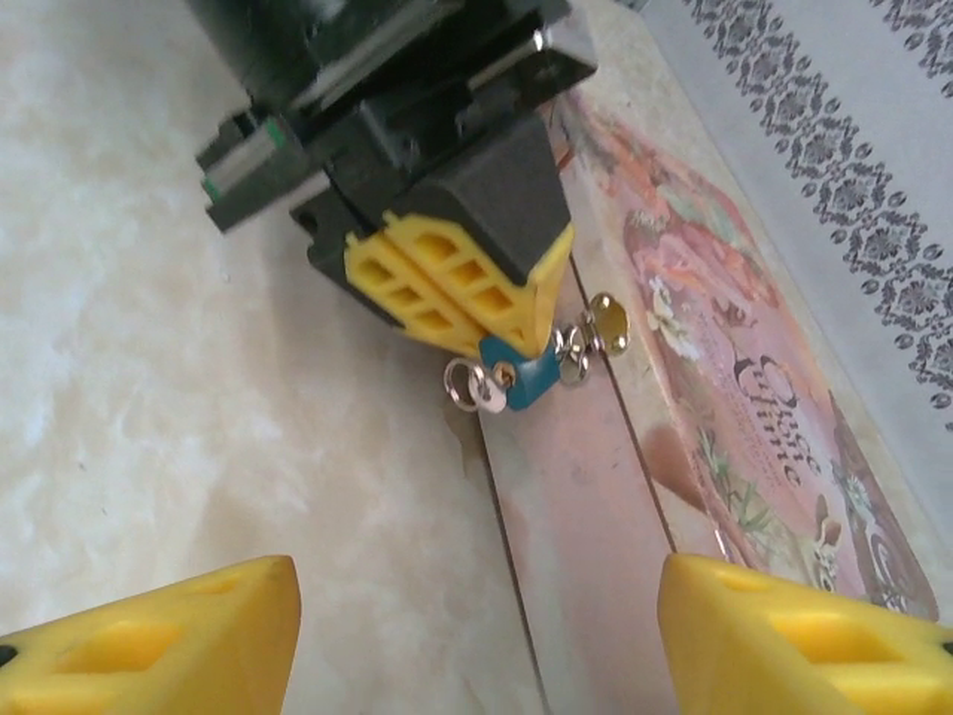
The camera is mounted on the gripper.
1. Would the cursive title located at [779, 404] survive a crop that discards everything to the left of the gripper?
yes
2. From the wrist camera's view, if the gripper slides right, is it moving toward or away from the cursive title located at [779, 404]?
toward
